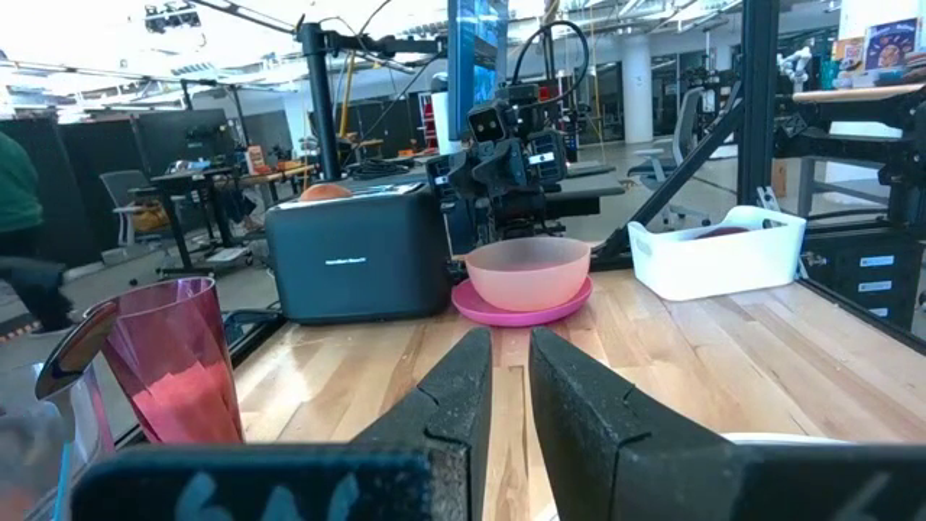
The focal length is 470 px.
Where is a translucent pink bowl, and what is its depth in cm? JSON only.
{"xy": [531, 280], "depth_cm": 58.7}
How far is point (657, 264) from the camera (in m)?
0.62
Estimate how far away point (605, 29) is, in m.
3.99
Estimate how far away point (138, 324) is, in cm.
33.0
